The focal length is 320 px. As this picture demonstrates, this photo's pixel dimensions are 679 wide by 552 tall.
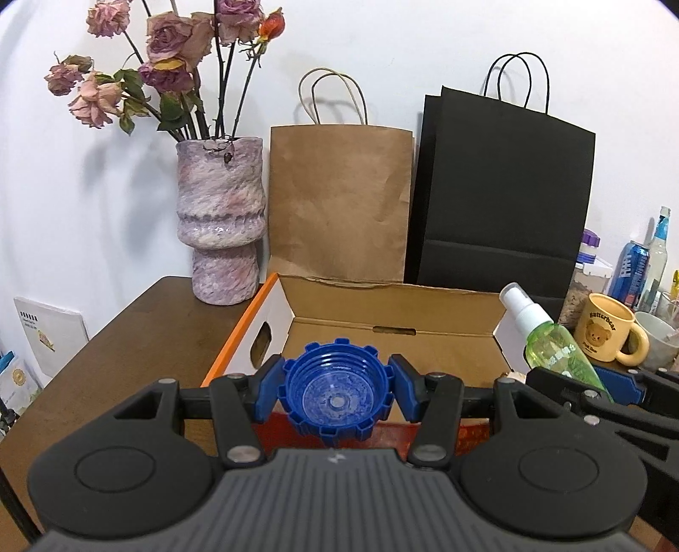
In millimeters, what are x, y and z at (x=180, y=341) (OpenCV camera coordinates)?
(-201, 74, 367)

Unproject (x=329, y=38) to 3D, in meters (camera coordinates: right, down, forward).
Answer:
(-0.013, -0.382, 0.387)

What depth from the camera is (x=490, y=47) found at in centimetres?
36.6

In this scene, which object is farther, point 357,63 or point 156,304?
point 156,304

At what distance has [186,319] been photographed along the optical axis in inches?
16.28

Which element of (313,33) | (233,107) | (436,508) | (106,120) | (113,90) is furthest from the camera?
(233,107)

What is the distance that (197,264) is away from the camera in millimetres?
442

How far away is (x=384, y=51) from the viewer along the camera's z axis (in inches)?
15.38

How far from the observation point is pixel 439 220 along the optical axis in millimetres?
385

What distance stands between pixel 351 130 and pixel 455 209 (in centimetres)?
17.6

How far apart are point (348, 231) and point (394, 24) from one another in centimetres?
34.9

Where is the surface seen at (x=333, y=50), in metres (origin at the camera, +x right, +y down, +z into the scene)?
(-0.006, -0.362, 0.396)

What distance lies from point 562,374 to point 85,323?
96.7 cm

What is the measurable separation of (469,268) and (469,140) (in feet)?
0.560

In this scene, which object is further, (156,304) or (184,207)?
(156,304)

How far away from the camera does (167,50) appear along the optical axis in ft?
0.739

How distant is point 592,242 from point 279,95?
551 millimetres

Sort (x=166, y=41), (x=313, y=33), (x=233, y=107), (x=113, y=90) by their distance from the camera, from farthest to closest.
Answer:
1. (x=233, y=107)
2. (x=313, y=33)
3. (x=113, y=90)
4. (x=166, y=41)

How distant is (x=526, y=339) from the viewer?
169 mm

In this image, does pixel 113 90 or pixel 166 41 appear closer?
pixel 166 41

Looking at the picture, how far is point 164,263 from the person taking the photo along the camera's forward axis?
56.6 cm

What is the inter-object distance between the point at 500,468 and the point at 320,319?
38.4cm

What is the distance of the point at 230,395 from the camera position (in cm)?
8.8
